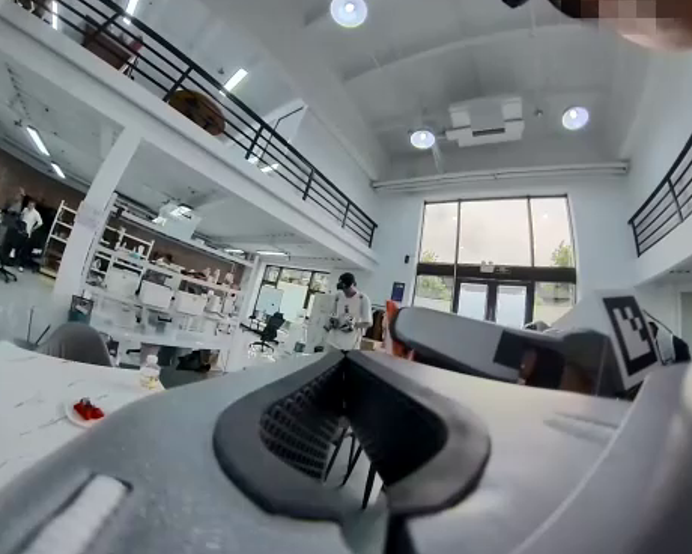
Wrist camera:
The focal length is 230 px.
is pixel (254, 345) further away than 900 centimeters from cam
nope

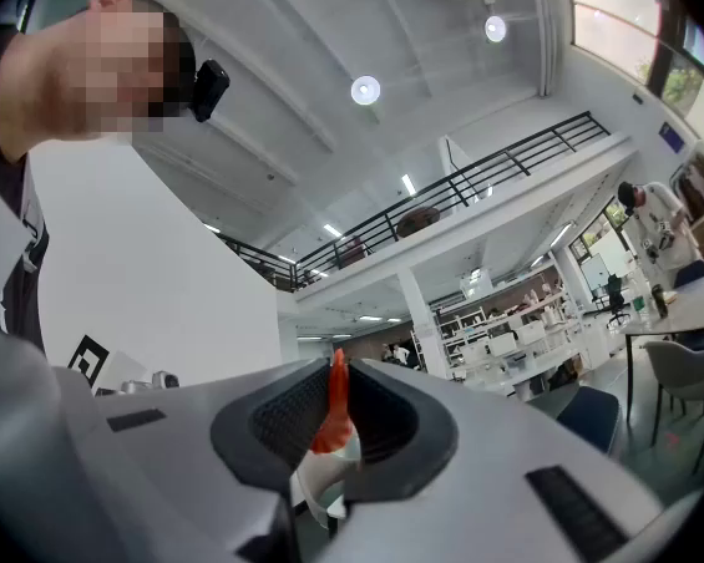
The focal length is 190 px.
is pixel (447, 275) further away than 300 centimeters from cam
yep

